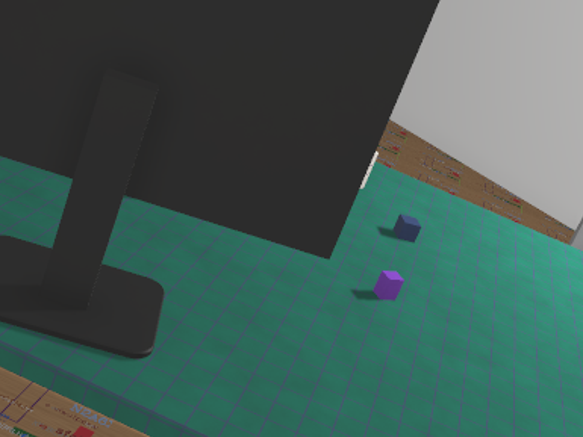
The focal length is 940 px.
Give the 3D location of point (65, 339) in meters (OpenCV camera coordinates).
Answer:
(-0.240, 0.129, 1.008)

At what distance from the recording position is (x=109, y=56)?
96.3 cm

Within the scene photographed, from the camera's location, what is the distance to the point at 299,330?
120.6 cm

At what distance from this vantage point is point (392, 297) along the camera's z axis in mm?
1378

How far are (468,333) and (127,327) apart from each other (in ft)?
1.80

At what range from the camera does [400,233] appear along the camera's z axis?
1.60 meters

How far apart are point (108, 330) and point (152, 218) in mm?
328

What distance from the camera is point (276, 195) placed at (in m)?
1.03

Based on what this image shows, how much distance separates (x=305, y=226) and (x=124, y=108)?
0.24 m

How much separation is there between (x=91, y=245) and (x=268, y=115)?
9.42 inches

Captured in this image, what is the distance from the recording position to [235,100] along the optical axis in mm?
986

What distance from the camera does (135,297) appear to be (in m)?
1.12

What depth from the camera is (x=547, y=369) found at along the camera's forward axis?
4.460 ft

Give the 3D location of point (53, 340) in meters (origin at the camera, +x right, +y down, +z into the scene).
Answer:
(-0.252, 0.130, 1.002)
